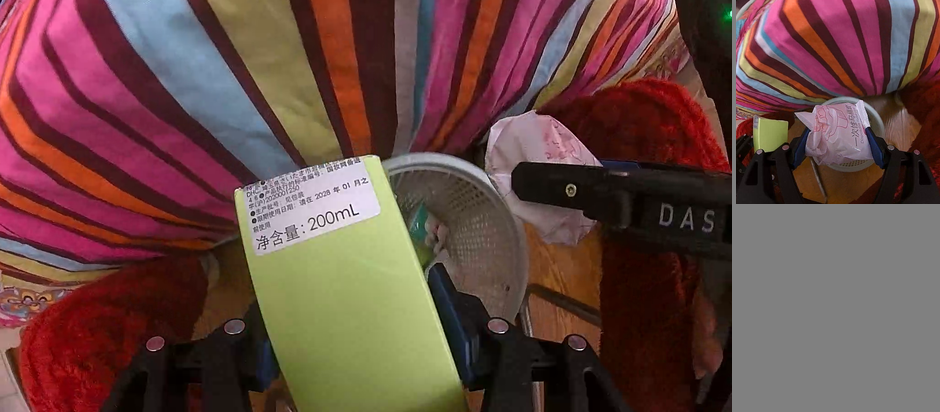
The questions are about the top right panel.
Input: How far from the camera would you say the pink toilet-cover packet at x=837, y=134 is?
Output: about 0.091 metres
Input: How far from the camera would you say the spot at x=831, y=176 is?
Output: about 0.485 metres
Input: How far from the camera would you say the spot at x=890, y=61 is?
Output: about 0.117 metres
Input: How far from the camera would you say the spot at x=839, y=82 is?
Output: about 0.171 metres
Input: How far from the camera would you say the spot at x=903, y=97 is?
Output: about 0.259 metres
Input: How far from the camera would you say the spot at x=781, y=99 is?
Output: about 0.220 metres
